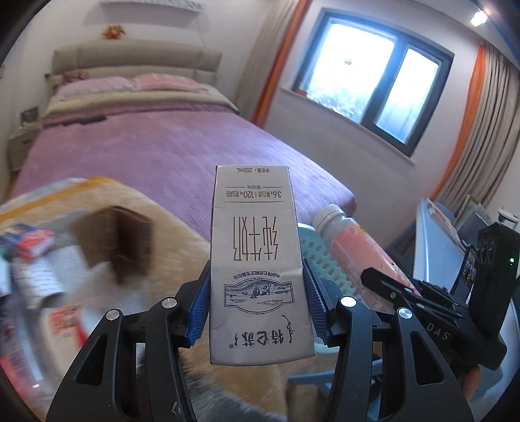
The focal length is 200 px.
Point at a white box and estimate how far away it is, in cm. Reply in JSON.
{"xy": [259, 315], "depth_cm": 8.9}
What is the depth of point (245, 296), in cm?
9.4
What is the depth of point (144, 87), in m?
1.098
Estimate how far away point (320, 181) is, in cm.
111.0
